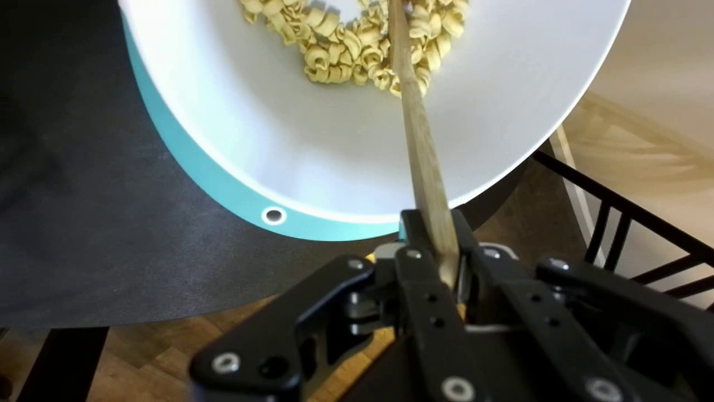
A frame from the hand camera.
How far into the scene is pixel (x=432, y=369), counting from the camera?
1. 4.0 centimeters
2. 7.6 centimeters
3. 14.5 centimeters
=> 2
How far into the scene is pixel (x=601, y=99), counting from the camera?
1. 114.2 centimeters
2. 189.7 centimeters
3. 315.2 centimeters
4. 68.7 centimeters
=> 1
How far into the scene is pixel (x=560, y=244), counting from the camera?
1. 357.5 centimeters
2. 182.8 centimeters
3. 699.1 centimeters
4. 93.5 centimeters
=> 2
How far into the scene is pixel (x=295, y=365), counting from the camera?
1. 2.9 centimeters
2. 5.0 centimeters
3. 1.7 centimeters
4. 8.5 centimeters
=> 4
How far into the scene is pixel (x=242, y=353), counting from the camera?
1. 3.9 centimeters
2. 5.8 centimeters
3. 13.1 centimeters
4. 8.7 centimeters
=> 4
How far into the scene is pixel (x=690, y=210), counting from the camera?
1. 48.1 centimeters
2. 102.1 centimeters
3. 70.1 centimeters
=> 2
